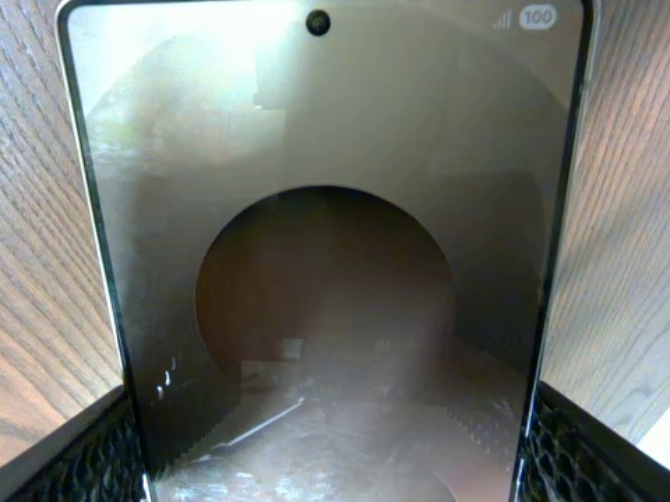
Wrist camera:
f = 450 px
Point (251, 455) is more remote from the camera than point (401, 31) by 1 in.
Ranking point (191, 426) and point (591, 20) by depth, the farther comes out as point (191, 426).
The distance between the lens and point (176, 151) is 3 in.
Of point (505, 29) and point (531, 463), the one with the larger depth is point (531, 463).
